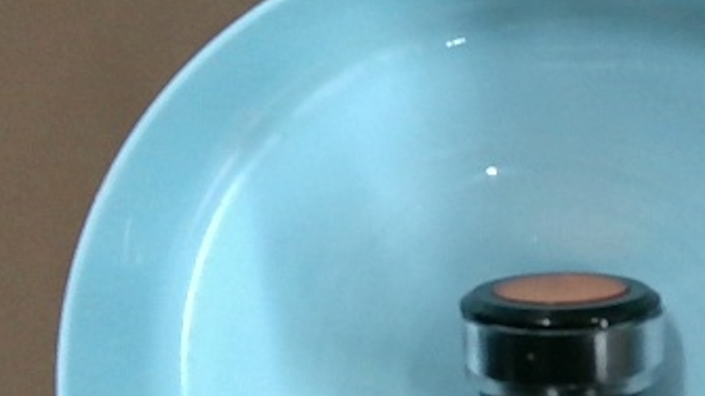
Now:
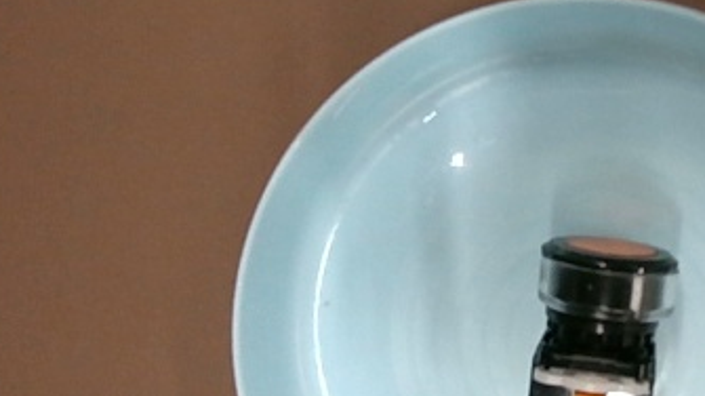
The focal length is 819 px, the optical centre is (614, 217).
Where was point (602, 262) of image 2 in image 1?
[546, 317]
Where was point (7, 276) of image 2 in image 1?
out of view
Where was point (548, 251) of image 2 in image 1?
[468, 310]
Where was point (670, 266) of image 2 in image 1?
[648, 307]
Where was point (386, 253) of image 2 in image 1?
[267, 325]
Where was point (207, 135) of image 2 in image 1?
[17, 193]
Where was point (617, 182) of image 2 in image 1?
[566, 191]
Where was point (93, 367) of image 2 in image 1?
out of view
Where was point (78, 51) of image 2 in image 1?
out of view
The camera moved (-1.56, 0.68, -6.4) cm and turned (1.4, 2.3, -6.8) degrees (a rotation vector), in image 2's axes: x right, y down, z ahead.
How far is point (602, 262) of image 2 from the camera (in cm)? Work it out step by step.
In image 1: (546, 317)
Lens distortion: small
Corrected for the turn = (546, 317) rotated by (-1.4, -2.3, 6.8) degrees = (500, 327)
Disparity in x = 500 - 602 = -102 px
Pixels from centre = 500 - 614 = -114 px
Depth = (focal length * move right - pixels from centre * move ahead) / disparity = (819 * (-1.56) - (-114) * (-6.4)) / (-102) = (-1277.64 - 729.6) / (-102) = -2007.24 / (-102) = 19.7 cm
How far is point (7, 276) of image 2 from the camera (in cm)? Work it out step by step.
In image 1: out of view, so can't triangulate
Depth: about 23.6 cm
